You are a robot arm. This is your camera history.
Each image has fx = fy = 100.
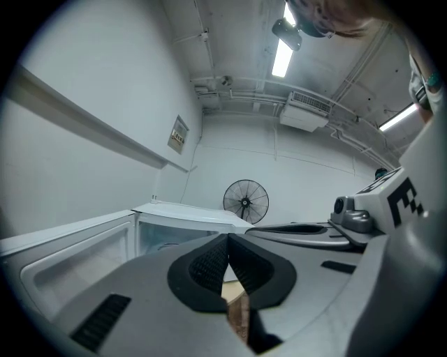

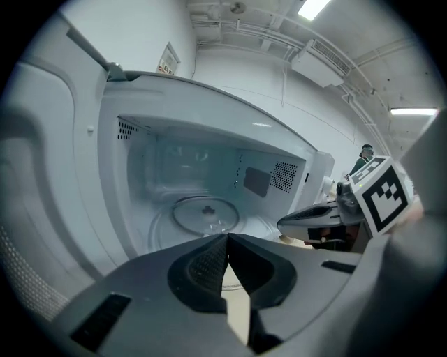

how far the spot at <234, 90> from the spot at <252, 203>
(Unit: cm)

203

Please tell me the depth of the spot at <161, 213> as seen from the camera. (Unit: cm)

22

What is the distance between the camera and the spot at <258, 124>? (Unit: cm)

10

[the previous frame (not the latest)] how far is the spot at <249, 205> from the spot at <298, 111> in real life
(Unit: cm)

201

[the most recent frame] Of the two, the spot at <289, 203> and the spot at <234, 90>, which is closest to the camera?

spot at <289, 203>

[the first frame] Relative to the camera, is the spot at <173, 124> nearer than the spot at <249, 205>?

yes

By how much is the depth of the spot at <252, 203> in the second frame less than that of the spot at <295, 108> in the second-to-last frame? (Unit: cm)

120

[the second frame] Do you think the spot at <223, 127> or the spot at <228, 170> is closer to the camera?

spot at <223, 127>

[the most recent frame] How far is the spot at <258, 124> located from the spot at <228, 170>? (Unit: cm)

31

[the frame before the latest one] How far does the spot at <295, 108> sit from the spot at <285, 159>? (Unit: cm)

107

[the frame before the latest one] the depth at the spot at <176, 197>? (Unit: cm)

186

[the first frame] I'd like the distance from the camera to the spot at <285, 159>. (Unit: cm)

205

